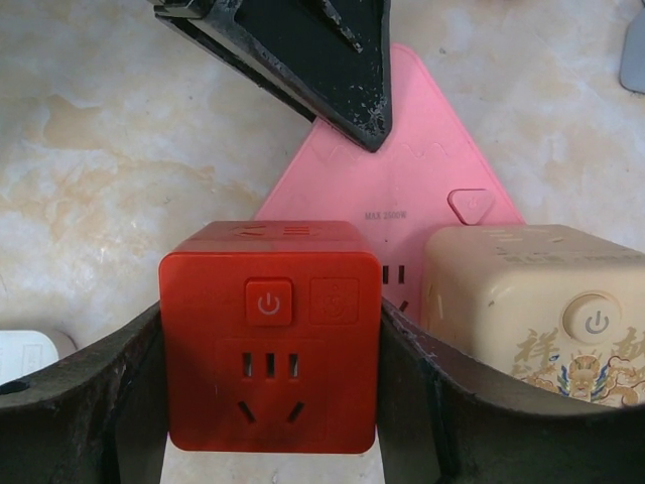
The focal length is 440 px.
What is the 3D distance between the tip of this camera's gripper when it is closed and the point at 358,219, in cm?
4.6

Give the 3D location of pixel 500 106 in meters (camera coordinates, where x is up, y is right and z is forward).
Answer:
(0.070, 0.091, 0.232)

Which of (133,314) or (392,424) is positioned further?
(133,314)

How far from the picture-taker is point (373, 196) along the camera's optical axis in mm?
167

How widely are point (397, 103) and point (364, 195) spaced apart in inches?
1.38

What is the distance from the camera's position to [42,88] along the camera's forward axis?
223mm

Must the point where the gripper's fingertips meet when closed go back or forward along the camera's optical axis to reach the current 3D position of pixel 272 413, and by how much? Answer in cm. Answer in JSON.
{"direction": "back", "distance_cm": 3.6}

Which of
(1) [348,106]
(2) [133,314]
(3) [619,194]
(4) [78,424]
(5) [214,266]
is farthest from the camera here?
(3) [619,194]

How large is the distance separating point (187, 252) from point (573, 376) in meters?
0.11

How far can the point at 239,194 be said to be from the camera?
0.714 feet

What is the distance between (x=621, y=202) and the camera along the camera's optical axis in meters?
0.23

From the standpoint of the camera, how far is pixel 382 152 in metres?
0.17

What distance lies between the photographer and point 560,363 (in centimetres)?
12.7

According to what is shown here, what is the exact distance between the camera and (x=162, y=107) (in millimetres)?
224

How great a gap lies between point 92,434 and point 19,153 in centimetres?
20.1

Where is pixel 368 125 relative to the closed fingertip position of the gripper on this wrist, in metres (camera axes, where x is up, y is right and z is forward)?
(0.061, 0.031, 0.003)

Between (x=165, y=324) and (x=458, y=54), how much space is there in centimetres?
20.8

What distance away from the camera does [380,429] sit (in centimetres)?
12.9

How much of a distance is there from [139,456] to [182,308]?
0.04 m

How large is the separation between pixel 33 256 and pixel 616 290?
24.0cm

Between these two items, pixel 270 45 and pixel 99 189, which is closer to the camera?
pixel 270 45

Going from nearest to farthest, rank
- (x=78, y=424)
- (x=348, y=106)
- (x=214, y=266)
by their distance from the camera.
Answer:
(x=78, y=424) → (x=214, y=266) → (x=348, y=106)

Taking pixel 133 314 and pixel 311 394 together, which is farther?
pixel 133 314

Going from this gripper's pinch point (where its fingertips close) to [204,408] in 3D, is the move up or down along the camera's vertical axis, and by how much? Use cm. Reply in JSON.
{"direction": "down", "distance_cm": 2.2}

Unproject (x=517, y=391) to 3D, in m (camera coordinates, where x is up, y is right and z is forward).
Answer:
(-0.027, 0.035, 0.080)

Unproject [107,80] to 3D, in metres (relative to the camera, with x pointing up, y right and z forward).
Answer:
(0.087, -0.116, 0.225)

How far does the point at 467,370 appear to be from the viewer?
0.09m
